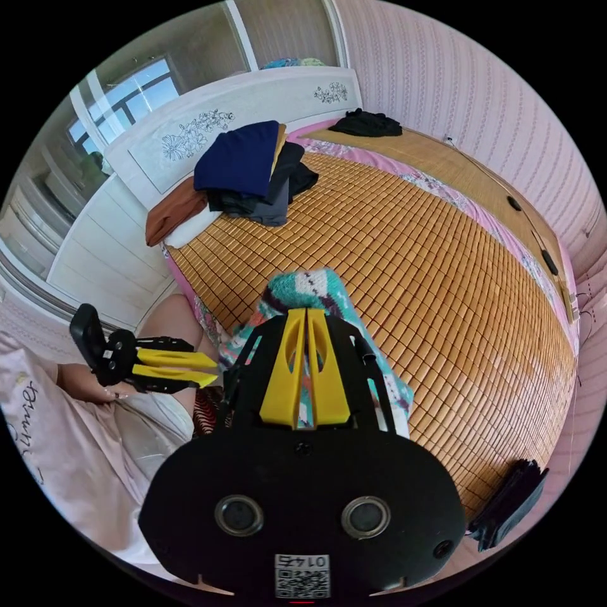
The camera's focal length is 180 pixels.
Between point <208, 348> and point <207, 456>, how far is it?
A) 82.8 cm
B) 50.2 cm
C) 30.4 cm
B) 50.2 cm
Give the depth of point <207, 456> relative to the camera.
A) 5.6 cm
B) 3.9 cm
B) 3.9 cm
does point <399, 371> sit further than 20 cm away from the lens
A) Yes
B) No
A) Yes
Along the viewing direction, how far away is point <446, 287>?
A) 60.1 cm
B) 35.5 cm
B) 35.5 cm
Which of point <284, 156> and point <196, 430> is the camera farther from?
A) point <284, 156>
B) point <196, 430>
A) point <284, 156>
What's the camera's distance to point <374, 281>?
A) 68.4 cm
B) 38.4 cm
B) 38.4 cm
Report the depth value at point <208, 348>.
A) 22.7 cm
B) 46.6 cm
B) 46.6 cm
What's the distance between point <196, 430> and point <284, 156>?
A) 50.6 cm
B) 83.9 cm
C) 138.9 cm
B) 83.9 cm
